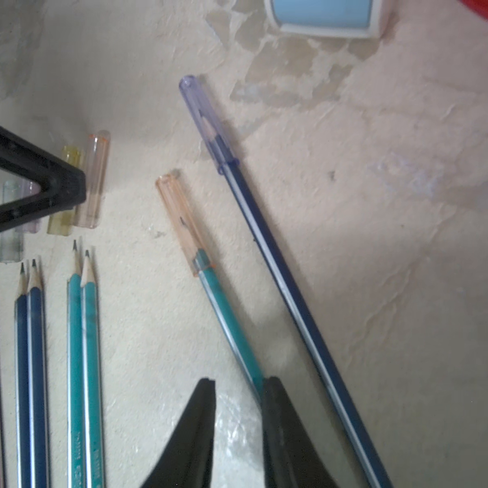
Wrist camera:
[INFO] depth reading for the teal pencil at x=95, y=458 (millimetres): 132
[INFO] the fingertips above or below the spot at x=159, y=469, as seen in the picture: above
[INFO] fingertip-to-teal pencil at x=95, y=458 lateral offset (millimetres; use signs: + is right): -70
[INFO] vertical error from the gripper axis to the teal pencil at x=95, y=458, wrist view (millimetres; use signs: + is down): 58
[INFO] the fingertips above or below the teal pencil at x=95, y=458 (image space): above
